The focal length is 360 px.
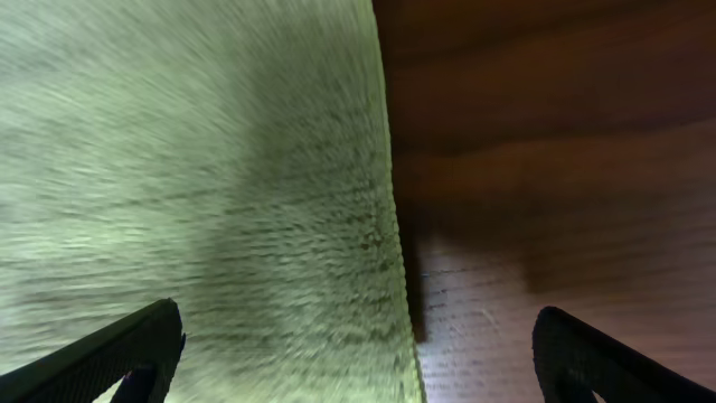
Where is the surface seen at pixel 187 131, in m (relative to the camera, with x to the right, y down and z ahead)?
(-0.051, -0.021, 0.111)

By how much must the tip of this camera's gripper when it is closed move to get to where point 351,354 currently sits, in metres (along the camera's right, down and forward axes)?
(-0.001, 0.015, 0.023)

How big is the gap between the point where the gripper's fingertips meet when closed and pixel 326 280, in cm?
2.3

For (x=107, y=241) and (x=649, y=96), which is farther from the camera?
(x=107, y=241)

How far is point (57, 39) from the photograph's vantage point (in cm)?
11.2

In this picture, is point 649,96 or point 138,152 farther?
point 138,152

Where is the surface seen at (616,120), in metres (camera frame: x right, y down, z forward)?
(0.067, -0.020, 0.092)

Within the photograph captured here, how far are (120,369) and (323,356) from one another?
0.205 ft

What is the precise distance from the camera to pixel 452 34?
0.09 m

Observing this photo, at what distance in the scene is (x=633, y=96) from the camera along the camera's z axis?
90 millimetres

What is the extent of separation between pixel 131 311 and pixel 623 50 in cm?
16.9

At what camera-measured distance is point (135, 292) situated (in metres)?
0.13

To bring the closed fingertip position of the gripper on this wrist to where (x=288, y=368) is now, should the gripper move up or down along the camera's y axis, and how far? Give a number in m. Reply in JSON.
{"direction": "down", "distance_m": 0.022}

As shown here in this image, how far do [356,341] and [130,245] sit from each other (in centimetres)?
8.3

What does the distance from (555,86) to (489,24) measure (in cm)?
2.3

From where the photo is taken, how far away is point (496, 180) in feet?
0.33

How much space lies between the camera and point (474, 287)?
10.7 cm

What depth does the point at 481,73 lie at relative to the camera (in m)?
0.10

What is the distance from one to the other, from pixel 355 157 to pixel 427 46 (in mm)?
35

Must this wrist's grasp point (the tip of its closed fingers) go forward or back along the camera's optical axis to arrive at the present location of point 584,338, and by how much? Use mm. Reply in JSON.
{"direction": "back", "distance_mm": 19}

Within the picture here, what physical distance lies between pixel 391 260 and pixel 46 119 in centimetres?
12.1

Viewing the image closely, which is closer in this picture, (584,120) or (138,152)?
(584,120)

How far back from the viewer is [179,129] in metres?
0.11

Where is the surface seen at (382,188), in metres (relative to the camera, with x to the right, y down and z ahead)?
(0.008, -0.003, 0.105)

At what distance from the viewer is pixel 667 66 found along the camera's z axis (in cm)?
8.8
